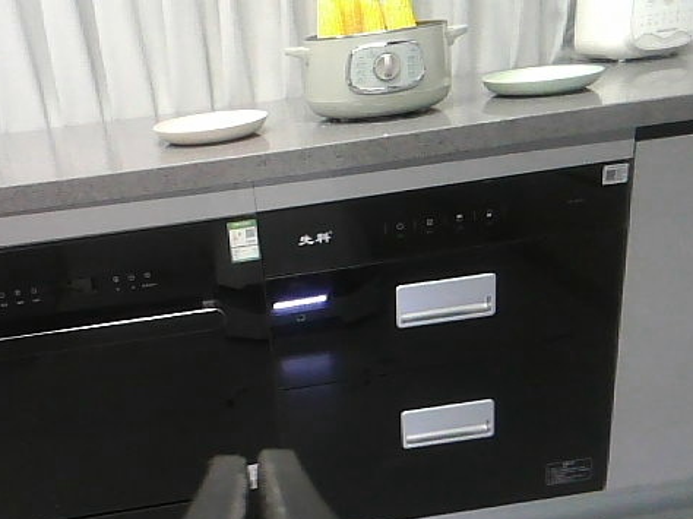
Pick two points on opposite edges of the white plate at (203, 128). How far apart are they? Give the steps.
Real size ≈ 16.7 cm
Endpoints: (160, 134), (263, 120)
Size in pixels = √((263 - 160)² + (134 - 120)²) = 104 px
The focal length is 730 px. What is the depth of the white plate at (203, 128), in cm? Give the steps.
Depth = focal length · real size / size in pixels = 730 · 16.7 / 104 = 117.2 cm
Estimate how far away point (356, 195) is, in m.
1.109
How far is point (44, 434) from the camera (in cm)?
121.5
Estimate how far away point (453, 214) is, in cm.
113.5
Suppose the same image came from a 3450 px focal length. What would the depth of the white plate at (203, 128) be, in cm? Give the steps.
Depth = focal length · real size / size in pixels = 3450 · 16.7 / 104 = 554.0 cm
